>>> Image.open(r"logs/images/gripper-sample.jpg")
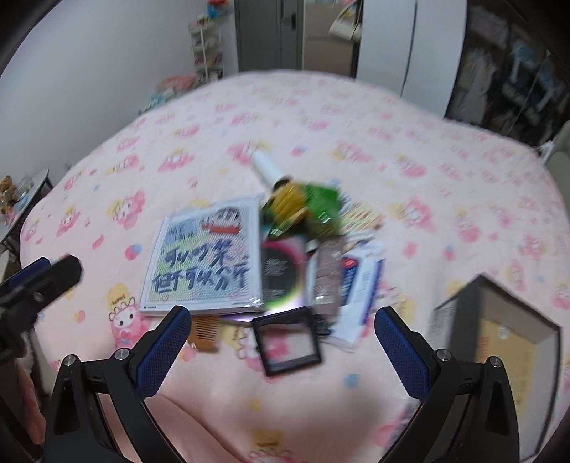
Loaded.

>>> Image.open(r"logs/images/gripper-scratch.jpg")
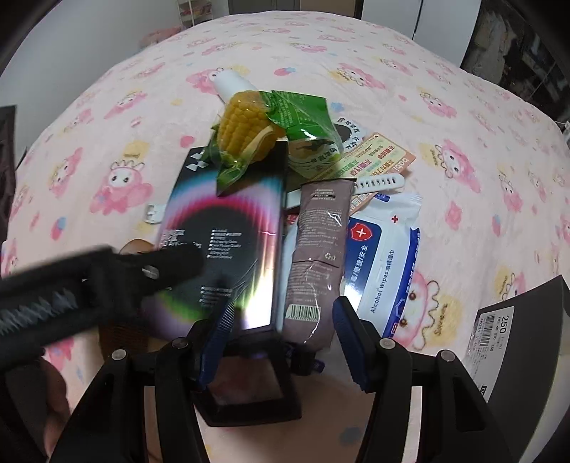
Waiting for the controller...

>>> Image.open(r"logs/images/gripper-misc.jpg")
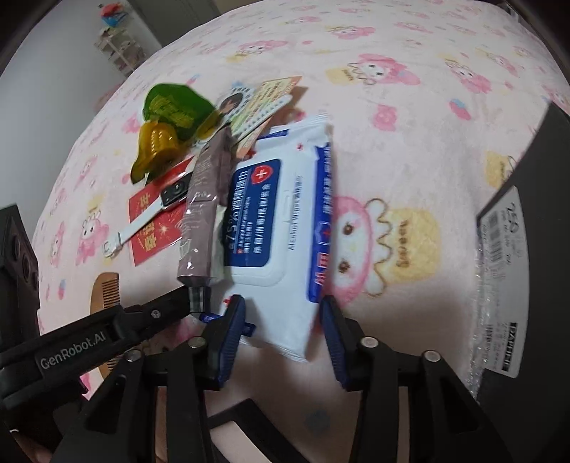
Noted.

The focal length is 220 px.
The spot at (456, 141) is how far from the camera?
The range from the camera to the spot at (456, 141) is 0.118 metres.
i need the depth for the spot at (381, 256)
The spot at (381, 256) has a depth from the camera of 0.110 metres.
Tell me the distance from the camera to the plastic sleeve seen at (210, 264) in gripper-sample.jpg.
The camera sees the plastic sleeve seen at (210, 264) in gripper-sample.jpg at a depth of 0.263 metres.
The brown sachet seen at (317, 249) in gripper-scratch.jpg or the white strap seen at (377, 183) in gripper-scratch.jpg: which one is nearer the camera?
The nearer to the camera, of the brown sachet seen at (317, 249) in gripper-scratch.jpg and the white strap seen at (377, 183) in gripper-scratch.jpg, is the brown sachet.
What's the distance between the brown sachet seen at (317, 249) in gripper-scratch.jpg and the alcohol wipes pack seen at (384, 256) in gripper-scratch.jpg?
Between the brown sachet seen at (317, 249) in gripper-scratch.jpg and the alcohol wipes pack seen at (384, 256) in gripper-scratch.jpg, the distance is 0.054 metres.
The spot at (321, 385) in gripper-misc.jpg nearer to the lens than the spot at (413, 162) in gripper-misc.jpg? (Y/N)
Y
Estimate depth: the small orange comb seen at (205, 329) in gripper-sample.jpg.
The image puts the small orange comb seen at (205, 329) in gripper-sample.jpg at a depth of 0.237 metres.
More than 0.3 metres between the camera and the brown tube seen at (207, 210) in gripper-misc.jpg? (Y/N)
N
